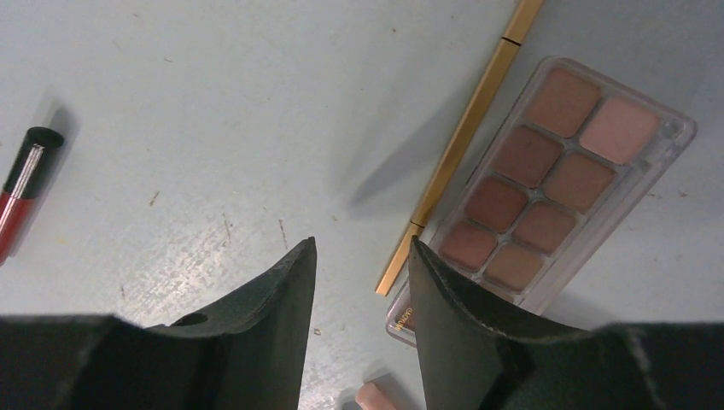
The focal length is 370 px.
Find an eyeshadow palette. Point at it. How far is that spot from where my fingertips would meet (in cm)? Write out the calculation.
Where the fingertips would meet: at (361, 247), depth ≈ 14.9 cm
Eyeshadow palette: at (589, 140), depth ≈ 12.8 cm
Ahead = object depth − fingertip depth = 12.8 − 14.9 = -2.1 cm
Right of the fingertips ≈ 8.0 cm
Down from the fingertips ≈ -3.9 cm
Straight-line distance = √(ahead² + right² + down²) = √((-2.1)² + 8.0² + (-3.9)²) = 9.1 cm
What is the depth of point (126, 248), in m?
0.193
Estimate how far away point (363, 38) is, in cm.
13.0
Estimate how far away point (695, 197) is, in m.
0.130
